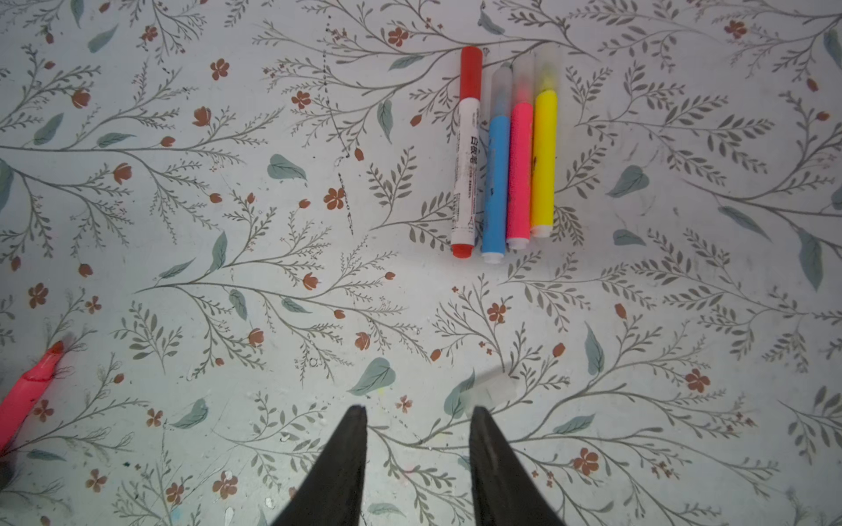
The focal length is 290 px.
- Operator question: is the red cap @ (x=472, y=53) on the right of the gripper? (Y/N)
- Y.
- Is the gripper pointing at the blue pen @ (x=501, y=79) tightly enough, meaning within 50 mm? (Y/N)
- N.
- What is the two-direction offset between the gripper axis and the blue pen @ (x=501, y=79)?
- Right: 6.7 cm, then up: 9.9 cm.
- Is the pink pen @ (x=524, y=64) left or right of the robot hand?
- Right.
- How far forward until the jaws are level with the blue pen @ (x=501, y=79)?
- 19.5 cm.
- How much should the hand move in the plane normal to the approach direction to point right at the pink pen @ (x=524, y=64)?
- Right: 8.4 cm, then up: 10.9 cm.
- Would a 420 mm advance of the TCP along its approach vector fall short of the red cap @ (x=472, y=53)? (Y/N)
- N.
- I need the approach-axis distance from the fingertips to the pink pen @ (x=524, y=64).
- 19.9 cm.
